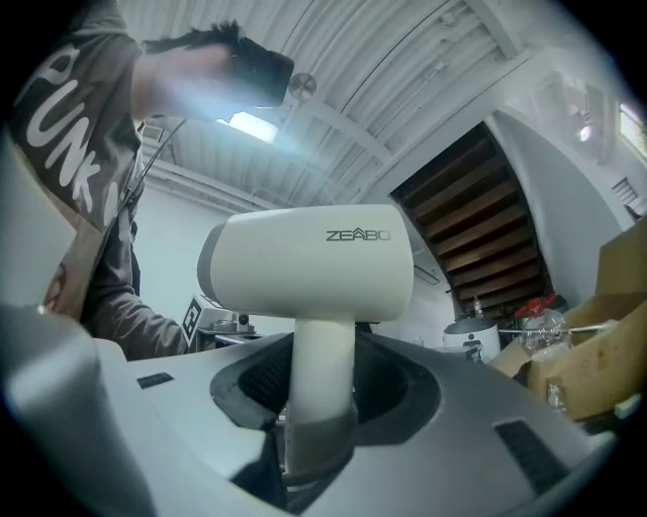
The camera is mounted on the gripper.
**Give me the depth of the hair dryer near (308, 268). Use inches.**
About 3.0 inches.

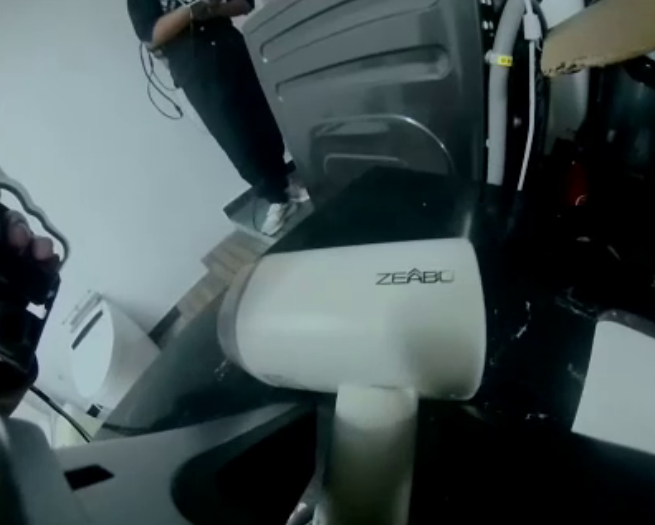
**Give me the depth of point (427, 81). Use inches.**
About 11.6 inches.

